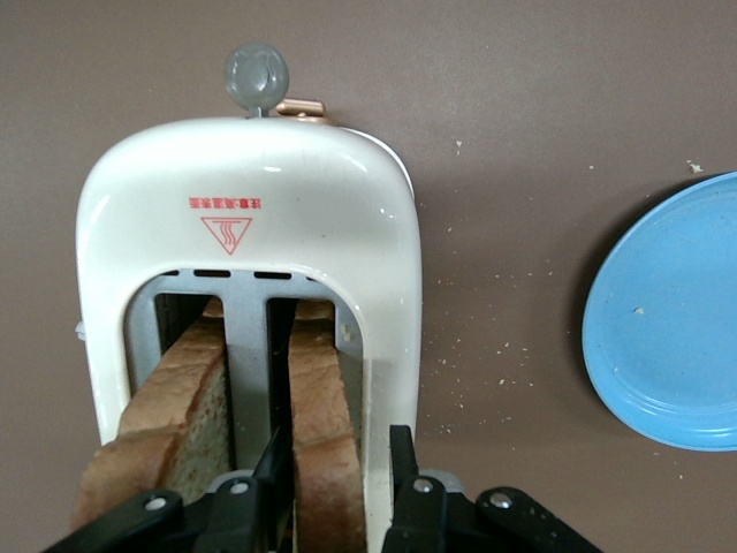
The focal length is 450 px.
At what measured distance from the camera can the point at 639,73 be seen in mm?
276

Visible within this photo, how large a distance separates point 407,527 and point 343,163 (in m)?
0.11

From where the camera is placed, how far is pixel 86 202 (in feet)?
0.50

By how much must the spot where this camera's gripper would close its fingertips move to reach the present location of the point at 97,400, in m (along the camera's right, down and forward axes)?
(-0.099, -0.015, 0.012)

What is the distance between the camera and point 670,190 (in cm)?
29.4

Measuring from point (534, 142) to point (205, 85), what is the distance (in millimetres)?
219

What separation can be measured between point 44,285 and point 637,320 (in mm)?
437

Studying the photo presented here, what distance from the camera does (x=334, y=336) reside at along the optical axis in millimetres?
170

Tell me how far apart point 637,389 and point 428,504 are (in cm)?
28.2

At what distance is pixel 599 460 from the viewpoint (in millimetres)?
355

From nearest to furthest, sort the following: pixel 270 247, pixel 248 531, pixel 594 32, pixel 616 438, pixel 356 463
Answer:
pixel 248 531 < pixel 356 463 < pixel 270 247 < pixel 594 32 < pixel 616 438

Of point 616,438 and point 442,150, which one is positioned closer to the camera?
point 442,150

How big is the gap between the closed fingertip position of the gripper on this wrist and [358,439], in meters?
0.009

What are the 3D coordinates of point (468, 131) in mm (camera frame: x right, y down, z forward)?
(62, -98, 290)

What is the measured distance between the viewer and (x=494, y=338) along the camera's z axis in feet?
1.08

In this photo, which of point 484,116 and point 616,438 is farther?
point 616,438

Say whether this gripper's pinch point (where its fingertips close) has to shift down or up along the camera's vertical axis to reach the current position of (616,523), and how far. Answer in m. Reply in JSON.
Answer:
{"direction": "down", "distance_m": 0.140}

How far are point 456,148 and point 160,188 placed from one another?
0.20 m

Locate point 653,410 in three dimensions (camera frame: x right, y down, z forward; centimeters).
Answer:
(20.6, 9.4, 32.4)

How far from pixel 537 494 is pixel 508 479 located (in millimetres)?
29

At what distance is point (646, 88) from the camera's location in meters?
0.28

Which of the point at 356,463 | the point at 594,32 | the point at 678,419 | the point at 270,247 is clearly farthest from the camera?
the point at 678,419

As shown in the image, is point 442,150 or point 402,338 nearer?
point 402,338

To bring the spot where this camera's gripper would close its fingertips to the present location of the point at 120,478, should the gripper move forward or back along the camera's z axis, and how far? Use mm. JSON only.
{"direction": "back", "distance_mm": 47}

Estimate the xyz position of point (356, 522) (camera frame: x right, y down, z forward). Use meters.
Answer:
(-0.004, 0.061, 0.112)

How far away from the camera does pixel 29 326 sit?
13.60 inches

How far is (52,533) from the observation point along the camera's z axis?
40.2 centimetres
